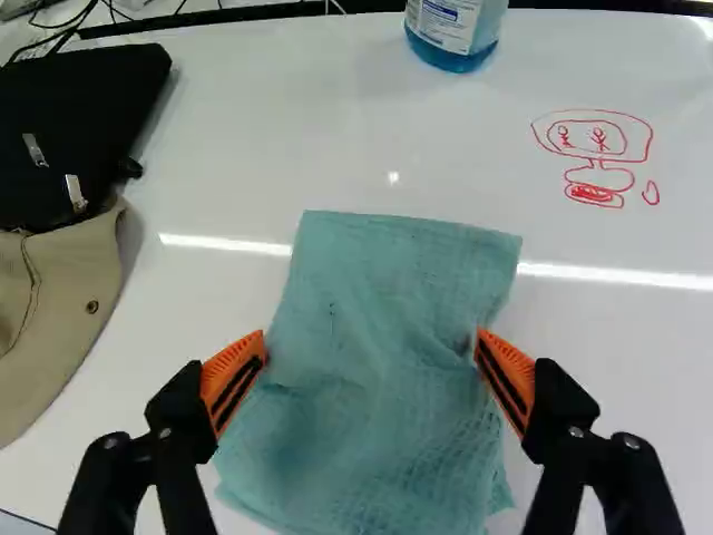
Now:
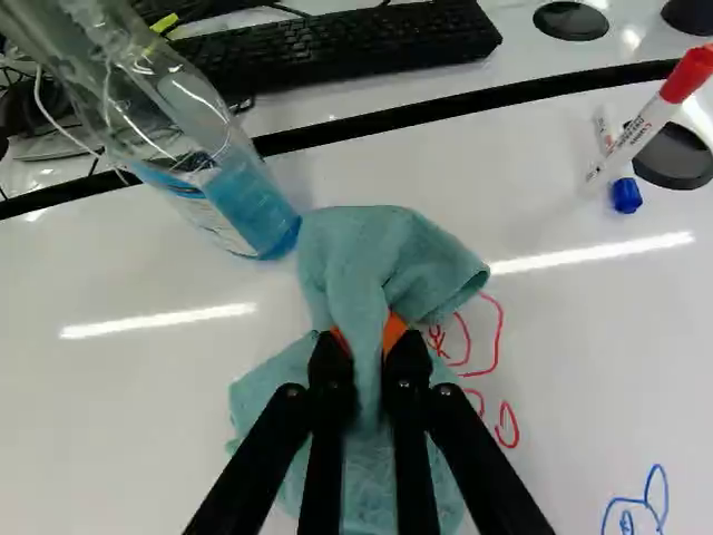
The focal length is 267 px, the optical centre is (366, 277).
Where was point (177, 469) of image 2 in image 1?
[389, 182]
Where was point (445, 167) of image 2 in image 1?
[610, 39]
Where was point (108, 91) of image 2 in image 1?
out of view
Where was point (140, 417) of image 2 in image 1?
[358, 150]
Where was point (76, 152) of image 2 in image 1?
out of view
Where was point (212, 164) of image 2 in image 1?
out of view
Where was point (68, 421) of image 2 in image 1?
[295, 147]
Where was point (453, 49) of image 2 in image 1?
out of view
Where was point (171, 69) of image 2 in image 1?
out of view
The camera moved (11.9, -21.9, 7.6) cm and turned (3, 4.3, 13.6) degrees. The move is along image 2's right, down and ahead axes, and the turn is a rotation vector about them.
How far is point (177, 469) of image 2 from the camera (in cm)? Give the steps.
Same point in image 1: (389, 182)
Lens distortion: small
Without the rotation = (389, 182) rotated by (-3, -4.3, -13.6) degrees = (348, 197)
Shift in y = 197 - 469 = -272 px
Pixels from centre = 197 - 277 = -80 px
Depth = (focal length * move down - pixels from centre * move ahead) / shift = (267 * (-21.9) - (-80) * 7.6) / (-272) = (-5847.3 - (-608)) / (-272) = -5239.3 / (-272) = 19.3 cm
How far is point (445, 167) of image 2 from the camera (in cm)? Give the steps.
Same point in image 1: (610, 39)
Lens distortion: too large to triangulate
Estimated depth ~ 26.3 cm
